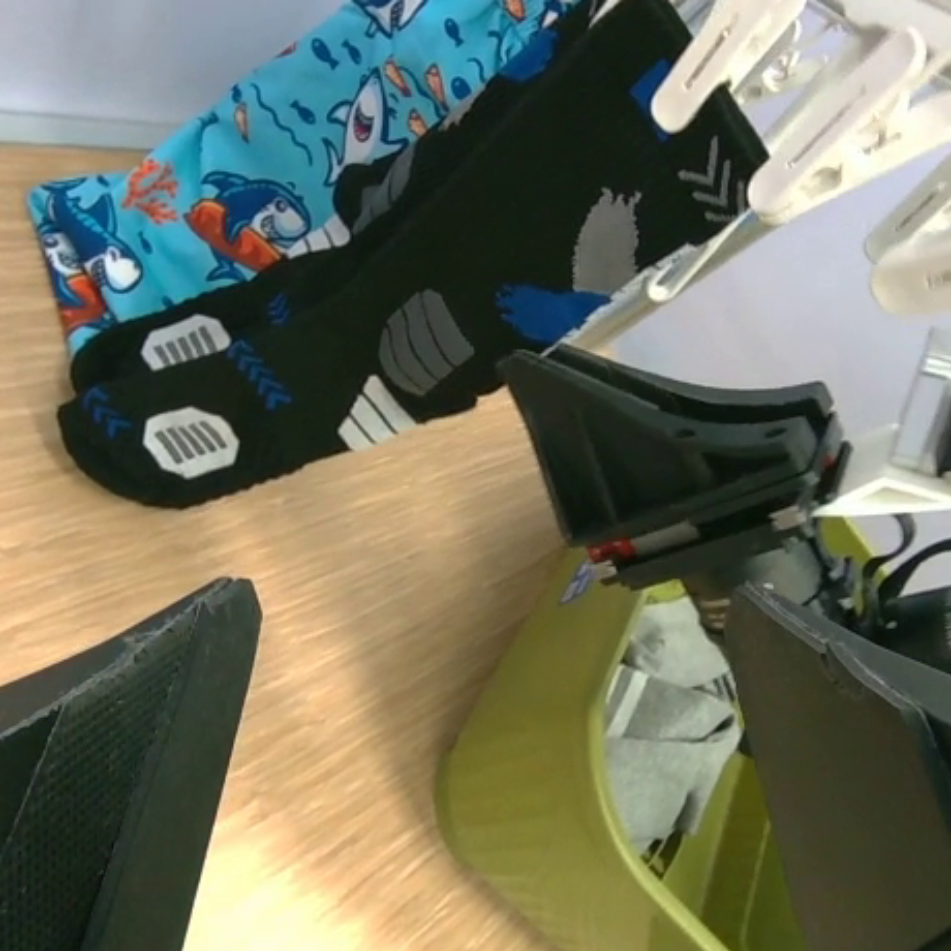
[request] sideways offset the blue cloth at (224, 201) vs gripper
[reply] 7 inches to the left, roughly.
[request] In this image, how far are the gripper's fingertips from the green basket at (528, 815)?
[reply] 12 inches away.
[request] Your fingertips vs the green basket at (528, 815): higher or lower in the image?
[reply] The fingertips are higher in the image.
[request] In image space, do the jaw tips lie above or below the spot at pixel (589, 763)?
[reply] The jaw tips appear above the spot at pixel (589, 763) in the picture.
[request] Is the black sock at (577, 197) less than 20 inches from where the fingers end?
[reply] yep
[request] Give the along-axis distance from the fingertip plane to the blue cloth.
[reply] Estimated 15 inches.
